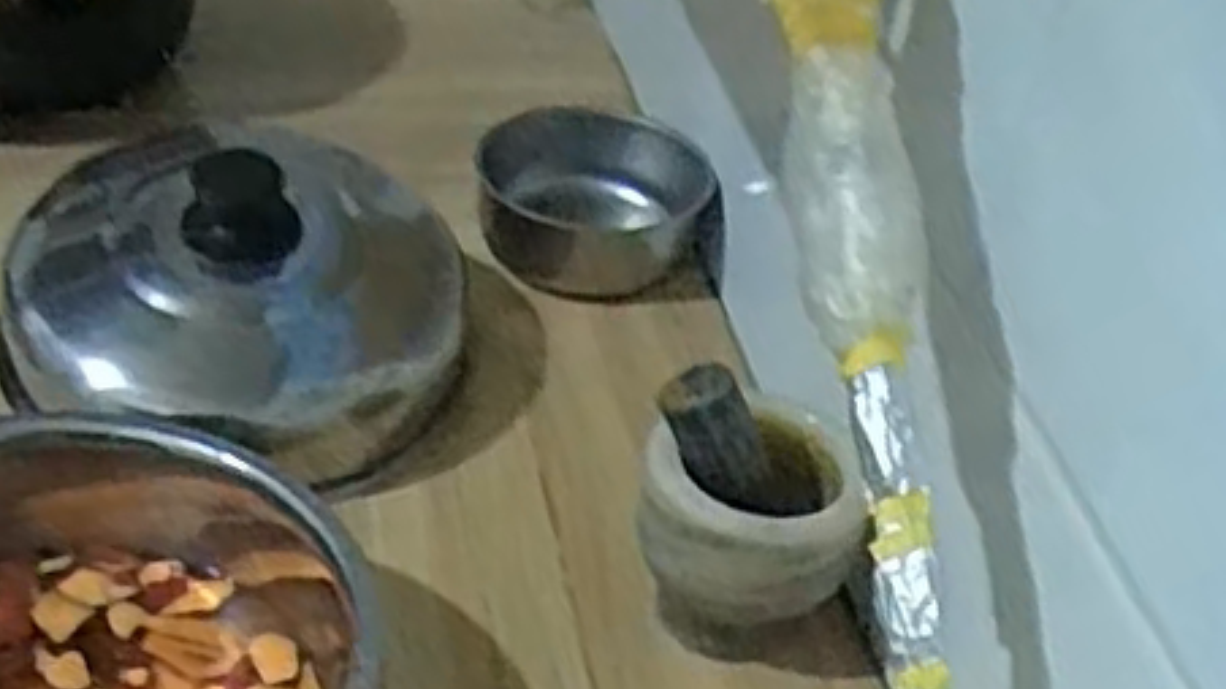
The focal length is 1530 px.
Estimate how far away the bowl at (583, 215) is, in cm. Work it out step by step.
Opposite edges: (477, 203), (720, 203)
Actual size: about 15.7 cm
Apparent size = 720 - 477 = 243 px
Depth = focal length * actual size / apparent size = 1530 * 15.7 / 243 = 98.9 cm
